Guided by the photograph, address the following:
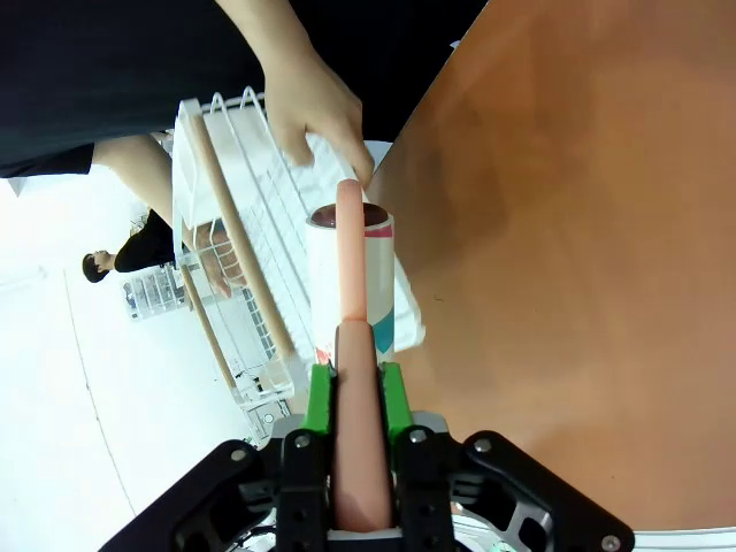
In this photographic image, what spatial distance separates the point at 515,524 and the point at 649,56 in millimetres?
345

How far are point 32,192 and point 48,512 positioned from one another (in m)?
3.686

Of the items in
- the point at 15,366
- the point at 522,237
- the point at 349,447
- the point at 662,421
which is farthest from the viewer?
the point at 15,366

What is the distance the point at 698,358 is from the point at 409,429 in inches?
12.63

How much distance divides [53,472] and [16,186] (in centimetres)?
327.3

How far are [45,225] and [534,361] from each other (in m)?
5.272

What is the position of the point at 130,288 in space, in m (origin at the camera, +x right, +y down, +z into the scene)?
(-3.123, 0.052, 4.878)

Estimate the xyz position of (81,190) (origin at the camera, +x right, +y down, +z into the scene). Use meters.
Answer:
(-3.179, -1.038, 3.770)

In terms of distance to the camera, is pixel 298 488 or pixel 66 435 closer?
pixel 298 488

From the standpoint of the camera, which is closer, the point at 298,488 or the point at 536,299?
the point at 298,488

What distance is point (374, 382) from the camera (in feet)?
0.457

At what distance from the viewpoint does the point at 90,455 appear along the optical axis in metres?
3.900

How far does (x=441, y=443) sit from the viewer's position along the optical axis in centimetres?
10.5

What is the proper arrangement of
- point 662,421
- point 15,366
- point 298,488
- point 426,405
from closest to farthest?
1. point 298,488
2. point 662,421
3. point 426,405
4. point 15,366

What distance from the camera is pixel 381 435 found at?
117 millimetres

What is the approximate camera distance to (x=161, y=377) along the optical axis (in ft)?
15.542

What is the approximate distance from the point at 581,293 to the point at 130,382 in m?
5.351

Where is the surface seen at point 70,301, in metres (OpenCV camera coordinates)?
(-3.856, 0.230, 4.442)

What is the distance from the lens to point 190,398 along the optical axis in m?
4.838

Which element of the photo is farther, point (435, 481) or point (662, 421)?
point (662, 421)

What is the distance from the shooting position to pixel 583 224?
35.8cm

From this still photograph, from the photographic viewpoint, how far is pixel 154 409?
178.85 inches

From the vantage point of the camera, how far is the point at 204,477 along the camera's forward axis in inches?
3.67
